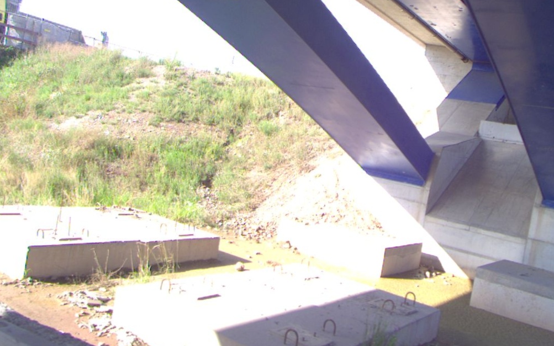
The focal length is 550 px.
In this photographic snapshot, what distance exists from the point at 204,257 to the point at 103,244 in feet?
7.64

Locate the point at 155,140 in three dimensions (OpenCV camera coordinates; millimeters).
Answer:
(-3988, -1049, 18865)

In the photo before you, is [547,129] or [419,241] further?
[419,241]

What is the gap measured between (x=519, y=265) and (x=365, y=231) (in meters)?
3.85

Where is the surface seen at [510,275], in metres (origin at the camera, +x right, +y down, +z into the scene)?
(4.62, 1.96, 10.32)

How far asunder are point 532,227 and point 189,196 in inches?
378

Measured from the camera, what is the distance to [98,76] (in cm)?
2416

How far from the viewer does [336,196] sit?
51.5 feet

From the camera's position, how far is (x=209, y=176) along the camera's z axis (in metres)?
18.5

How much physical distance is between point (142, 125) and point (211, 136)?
7.83 ft

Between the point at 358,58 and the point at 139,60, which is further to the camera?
the point at 139,60

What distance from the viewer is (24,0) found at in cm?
3159

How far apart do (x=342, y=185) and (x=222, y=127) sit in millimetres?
6492

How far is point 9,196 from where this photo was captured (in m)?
11.5

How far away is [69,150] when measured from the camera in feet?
55.8

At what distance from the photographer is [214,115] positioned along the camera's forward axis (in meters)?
21.5

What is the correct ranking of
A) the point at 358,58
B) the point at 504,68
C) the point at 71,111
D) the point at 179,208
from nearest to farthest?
the point at 504,68 < the point at 358,58 < the point at 179,208 < the point at 71,111

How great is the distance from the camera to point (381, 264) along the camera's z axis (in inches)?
476

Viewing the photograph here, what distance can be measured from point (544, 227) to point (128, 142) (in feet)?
42.9

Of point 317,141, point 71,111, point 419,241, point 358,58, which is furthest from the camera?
point 71,111

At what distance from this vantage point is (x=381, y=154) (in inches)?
545

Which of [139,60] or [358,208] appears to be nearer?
[358,208]

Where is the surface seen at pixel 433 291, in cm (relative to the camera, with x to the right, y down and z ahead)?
(341, 249, 1152)
